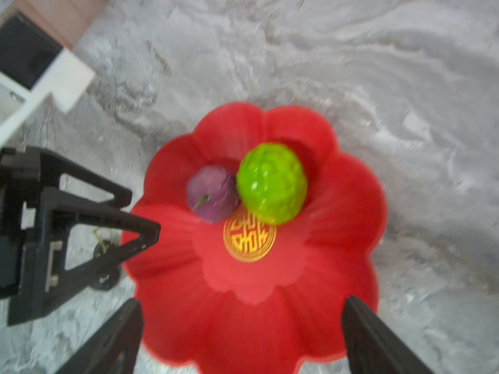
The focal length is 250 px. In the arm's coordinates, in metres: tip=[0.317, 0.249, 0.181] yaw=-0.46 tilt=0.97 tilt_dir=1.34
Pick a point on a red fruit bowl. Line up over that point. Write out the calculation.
Red fruit bowl: pixel (242, 287)
Spot straight below the gripper: (290, 304)
Error right in the picture ≈ -0.049 m
Error up in the picture ≈ 0.015 m
Picture right, in the arm's axes = (cos(yaw), sin(yaw)) = (cos(-0.46), sin(-0.46)) = (0.896, -0.444)
Picture up, in the arm's axes = (-sin(yaw), cos(yaw)) = (0.444, 0.896)
Move = error right × picture right + error up × picture up = -0.049 × (0.896, -0.444) + 0.015 × (0.444, 0.896) = (-0.037, 0.035) m
Target = tip + move = (0.317, 0.249) + (-0.037, 0.035) = (0.280, 0.284) m
Length of the move = √((-0.037)² + 0.035²) = 0.051 m
Lined up already (within 0.02 m)? 0.051 ≥ 0.02, so no
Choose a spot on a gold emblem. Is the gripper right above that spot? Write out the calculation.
Gold emblem: pixel (250, 236)
Spot straight below the gripper: (290, 304)
Error right in the picture ≈ -0.039 m
Error up in the picture ≈ 0.063 m
Picture right, in the arm's axes = (cos(yaw), sin(yaw)) = (cos(-0.46), sin(-0.46)) = (0.896, -0.444)
Picture up, in the arm's axes = (-sin(yaw), cos(yaw)) = (0.444, 0.896)
Move = error right × picture right + error up × picture up = -0.039 × (0.896, -0.444) + 0.063 × (0.444, 0.896) = (-0.007, 0.074) m
Target = tip + move = (0.317, 0.249) + (-0.007, 0.074) = (0.310, 0.323) m
Length of the move = √((-0.007)² + 0.074²) = 0.074 m
Lined up (within 0.02 m)? 0.074 ≥ 0.02, so no
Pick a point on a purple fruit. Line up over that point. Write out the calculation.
Purple fruit: pixel (213, 196)
Spot straight below the gripper: (290, 304)
Error right in the picture ≈ -0.062 m
Error up in the picture ≈ 0.092 m
Picture right, in the arm's axes = (cos(yaw), sin(yaw)) = (cos(-0.46), sin(-0.46)) = (0.896, -0.444)
Picture up, in the arm's axes = (-sin(yaw), cos(yaw)) = (0.444, 0.896)
Move = error right × picture right + error up × picture up = -0.062 × (0.896, -0.444) + 0.092 × (0.444, 0.896) = (-0.015, 0.110) m
Target = tip + move = (0.317, 0.249) + (-0.015, 0.110) = (0.302, 0.359) m
Length of the move = √((-0.015)² + 0.110²) = 0.111 m
Lined up already (within 0.02 m)? 0.111 ≥ 0.02, so no
